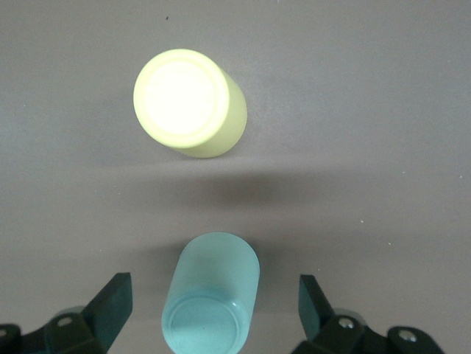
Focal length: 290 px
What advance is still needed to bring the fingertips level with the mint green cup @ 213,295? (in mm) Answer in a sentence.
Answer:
The along-axis distance from the fingertips to the mint green cup @ 213,295 works out to 9 millimetres.
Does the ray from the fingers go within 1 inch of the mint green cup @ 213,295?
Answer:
Yes.
